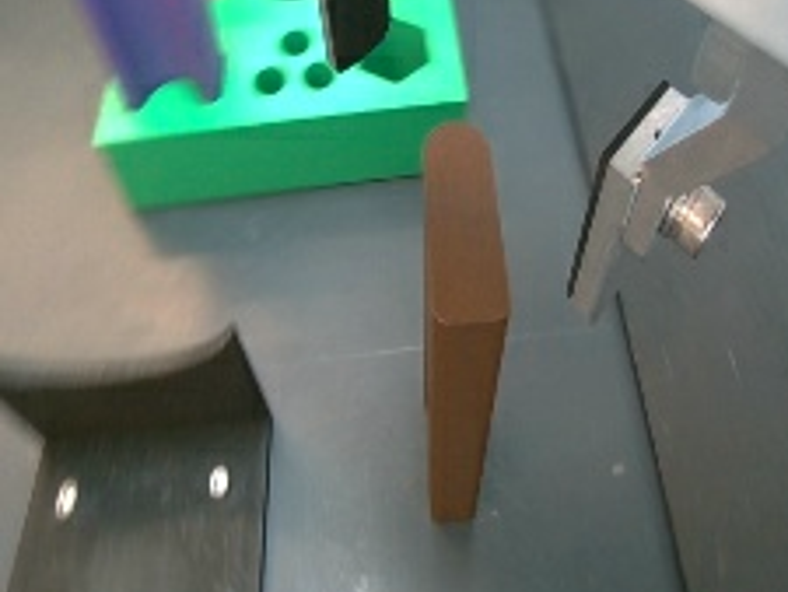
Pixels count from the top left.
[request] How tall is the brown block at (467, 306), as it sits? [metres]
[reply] 0.152 m.
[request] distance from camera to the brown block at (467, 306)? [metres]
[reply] 0.163 m.
